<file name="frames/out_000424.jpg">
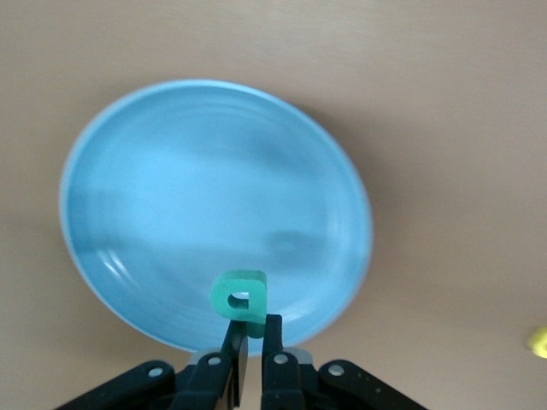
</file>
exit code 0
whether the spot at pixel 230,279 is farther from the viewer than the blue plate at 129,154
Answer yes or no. No.
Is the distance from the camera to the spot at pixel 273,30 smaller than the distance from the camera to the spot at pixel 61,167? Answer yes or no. Yes.
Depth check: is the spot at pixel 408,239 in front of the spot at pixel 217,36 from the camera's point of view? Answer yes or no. No.
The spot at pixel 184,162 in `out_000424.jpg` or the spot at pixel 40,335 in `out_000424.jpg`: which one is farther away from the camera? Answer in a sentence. For the spot at pixel 184,162 in `out_000424.jpg` versus the spot at pixel 40,335 in `out_000424.jpg`, the deeper object is the spot at pixel 40,335 in `out_000424.jpg`.
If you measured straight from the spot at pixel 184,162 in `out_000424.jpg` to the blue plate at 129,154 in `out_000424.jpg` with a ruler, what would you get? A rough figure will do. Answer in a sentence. Measured in 3D, the distance from the spot at pixel 184,162 in `out_000424.jpg` to the blue plate at 129,154 in `out_000424.jpg` is 3 cm.
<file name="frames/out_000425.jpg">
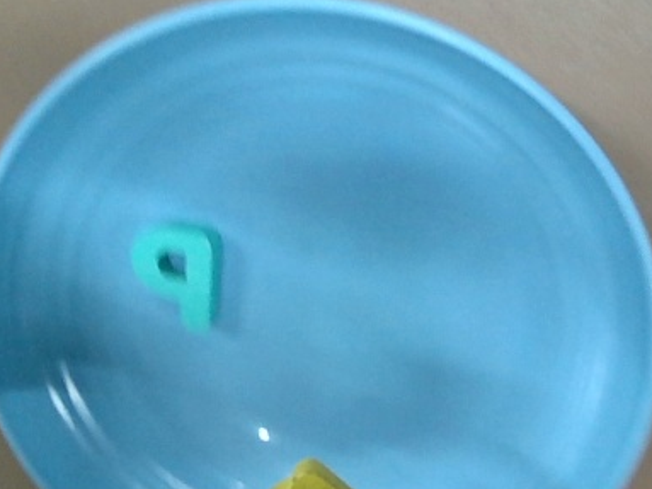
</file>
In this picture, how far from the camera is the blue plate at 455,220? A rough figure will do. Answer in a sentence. Measured from the camera, the blue plate at 455,220 is 19 cm away.
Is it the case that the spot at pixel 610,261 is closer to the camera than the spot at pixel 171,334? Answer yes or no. Yes.
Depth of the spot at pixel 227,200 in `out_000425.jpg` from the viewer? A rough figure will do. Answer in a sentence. The z-distance from the camera to the spot at pixel 227,200 in `out_000425.jpg` is 19 cm.
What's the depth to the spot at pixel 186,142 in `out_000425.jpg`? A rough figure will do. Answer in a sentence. From the lens, the spot at pixel 186,142 in `out_000425.jpg` is about 19 cm away.
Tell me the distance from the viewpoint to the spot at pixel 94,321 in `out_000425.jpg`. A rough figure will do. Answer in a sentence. The range from the camera to the spot at pixel 94,321 in `out_000425.jpg` is 21 cm.
